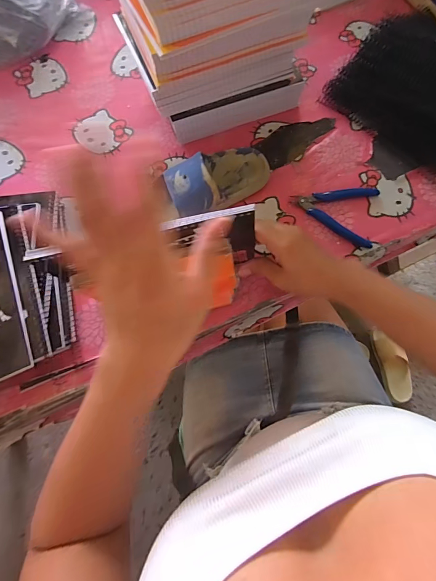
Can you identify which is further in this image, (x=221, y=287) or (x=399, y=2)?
(x=399, y=2)

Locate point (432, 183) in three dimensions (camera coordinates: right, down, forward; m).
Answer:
(0.308, -0.155, 0.441)

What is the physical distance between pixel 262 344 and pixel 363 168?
1.076ft

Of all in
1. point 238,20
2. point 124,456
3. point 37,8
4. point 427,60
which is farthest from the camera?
point 37,8

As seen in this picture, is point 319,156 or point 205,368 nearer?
point 319,156

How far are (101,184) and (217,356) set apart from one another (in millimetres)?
331

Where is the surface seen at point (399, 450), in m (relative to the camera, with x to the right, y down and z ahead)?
(0.116, 0.097, 0.225)

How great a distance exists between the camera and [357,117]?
473 mm

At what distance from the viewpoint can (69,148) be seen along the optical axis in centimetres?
50.8

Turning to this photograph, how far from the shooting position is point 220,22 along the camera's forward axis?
0.322 metres

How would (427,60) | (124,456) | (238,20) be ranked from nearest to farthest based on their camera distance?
(124,456), (238,20), (427,60)

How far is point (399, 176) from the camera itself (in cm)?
45.1

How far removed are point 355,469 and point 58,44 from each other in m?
0.719

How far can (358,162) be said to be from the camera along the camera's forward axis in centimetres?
46.6

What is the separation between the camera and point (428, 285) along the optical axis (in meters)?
1.261

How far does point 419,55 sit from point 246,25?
269mm

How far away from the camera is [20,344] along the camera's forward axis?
1.345 ft

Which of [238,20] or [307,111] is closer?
[238,20]

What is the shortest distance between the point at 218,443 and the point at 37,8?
720mm

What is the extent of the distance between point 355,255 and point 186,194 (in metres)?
0.234

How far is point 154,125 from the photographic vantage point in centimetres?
50.7

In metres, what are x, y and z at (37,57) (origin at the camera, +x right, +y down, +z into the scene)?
(-0.299, -0.396, 0.553)

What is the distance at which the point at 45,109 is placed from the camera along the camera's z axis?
0.531 m
